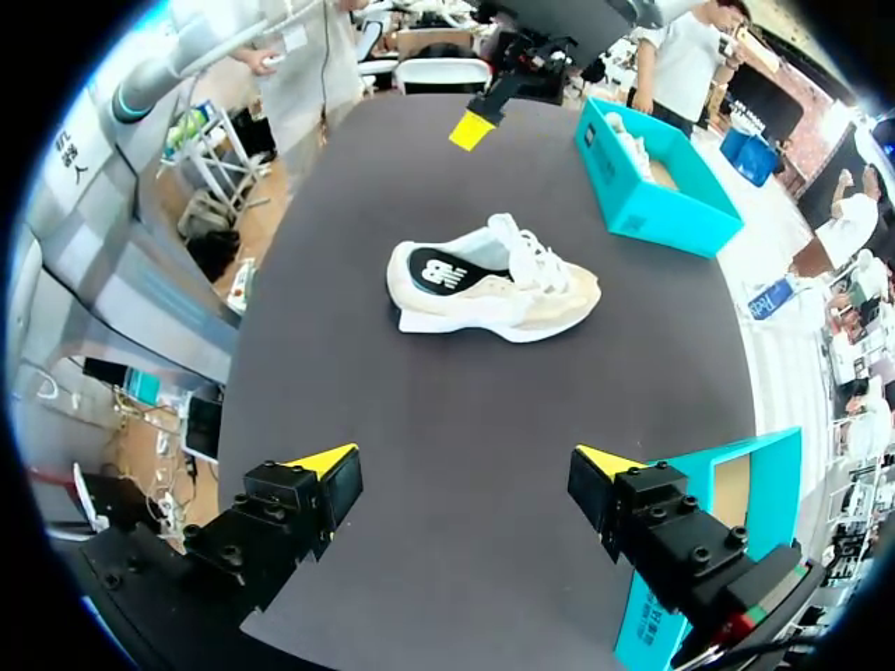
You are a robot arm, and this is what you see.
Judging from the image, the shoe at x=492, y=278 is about 0.223 meters long.
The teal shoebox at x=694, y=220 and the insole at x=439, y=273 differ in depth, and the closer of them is the insole.
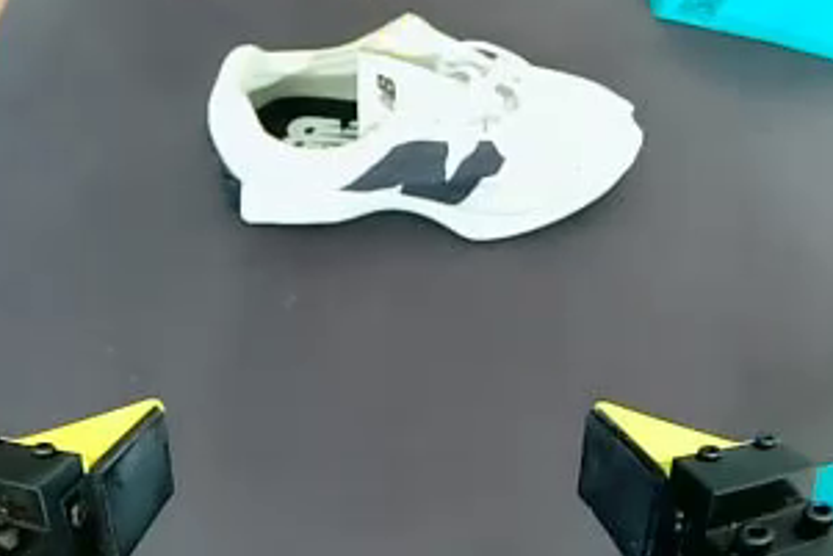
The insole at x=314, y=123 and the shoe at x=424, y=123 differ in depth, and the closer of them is the shoe.
